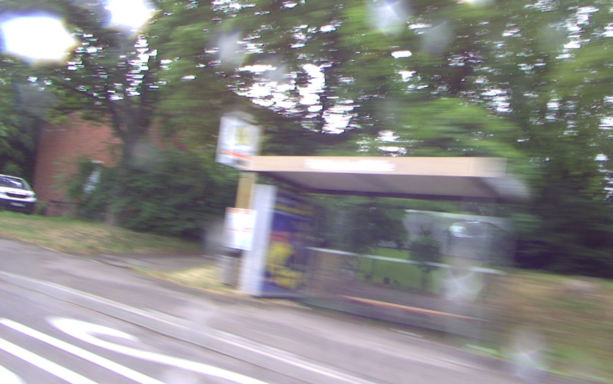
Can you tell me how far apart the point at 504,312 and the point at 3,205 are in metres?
24.2

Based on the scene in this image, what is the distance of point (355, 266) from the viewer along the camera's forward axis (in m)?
10.5

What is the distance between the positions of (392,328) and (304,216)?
2679 mm

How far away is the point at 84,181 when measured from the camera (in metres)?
21.2

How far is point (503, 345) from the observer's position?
697cm

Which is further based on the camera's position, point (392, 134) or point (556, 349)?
point (392, 134)

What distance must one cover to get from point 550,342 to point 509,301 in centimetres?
136

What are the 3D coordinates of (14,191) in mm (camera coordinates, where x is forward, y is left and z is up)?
(25186, 13877, -94)

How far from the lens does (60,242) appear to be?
15.7 metres

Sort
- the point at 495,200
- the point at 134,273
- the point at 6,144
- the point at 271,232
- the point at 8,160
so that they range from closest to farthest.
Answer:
the point at 495,200
the point at 271,232
the point at 134,273
the point at 6,144
the point at 8,160

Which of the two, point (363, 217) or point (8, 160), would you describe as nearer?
point (363, 217)

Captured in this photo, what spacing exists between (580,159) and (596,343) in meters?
7.69

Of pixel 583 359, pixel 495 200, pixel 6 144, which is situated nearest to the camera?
pixel 583 359

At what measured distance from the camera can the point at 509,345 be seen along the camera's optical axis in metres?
6.99

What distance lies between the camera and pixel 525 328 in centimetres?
740

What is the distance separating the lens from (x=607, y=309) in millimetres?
7397

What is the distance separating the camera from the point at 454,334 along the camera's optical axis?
24.7ft

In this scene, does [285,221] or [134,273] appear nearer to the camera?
[285,221]

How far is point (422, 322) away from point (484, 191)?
2907 millimetres

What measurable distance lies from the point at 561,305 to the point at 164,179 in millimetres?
15210

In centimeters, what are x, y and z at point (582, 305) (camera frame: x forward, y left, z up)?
(757, -475, -186)

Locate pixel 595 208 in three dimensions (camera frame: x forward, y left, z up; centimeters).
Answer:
(1423, -922, -45)

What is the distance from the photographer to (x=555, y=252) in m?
15.1
